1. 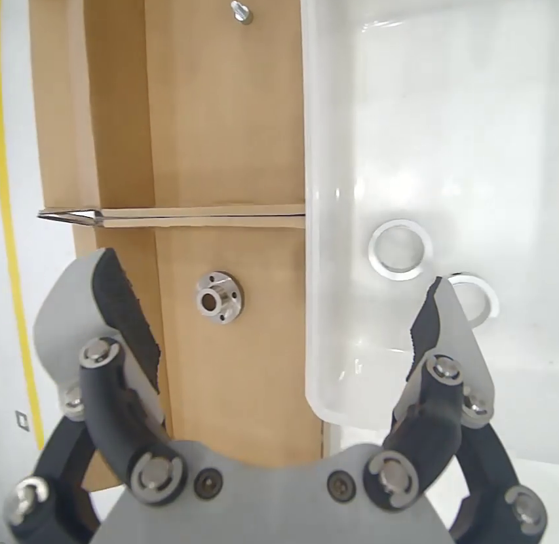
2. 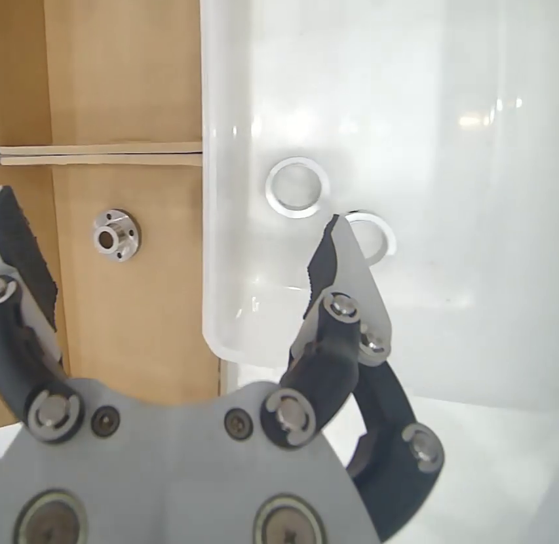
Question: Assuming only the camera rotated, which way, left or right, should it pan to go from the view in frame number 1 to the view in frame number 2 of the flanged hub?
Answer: Right

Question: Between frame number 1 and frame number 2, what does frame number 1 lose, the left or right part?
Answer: Right

